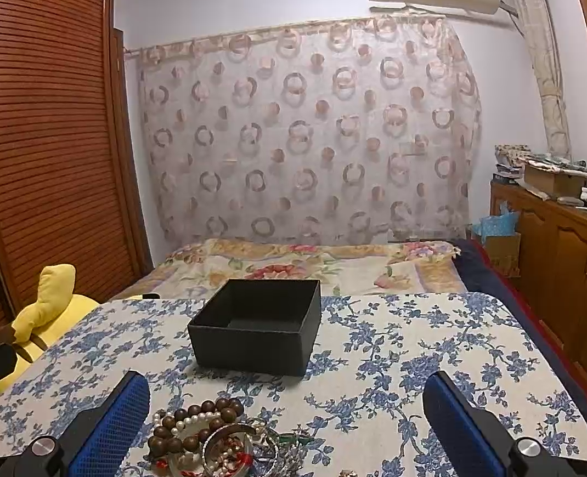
How far off is the point at (143, 125) from the point at (558, 136)? (in meters)
Measured point to point, the point at (558, 136) and the point at (143, 125) are 2.79 m apart.
Next, the distance between the point at (252, 158) and the point at (153, 278). (in meters)
A straight line from the point at (252, 158) to the point at (153, 278) would be 1.19 m long.
If you measured from the camera, would the point at (153, 278) or the point at (245, 237) be closer?
In this photo, of the point at (153, 278) and the point at (245, 237), the one closer to the camera is the point at (153, 278).
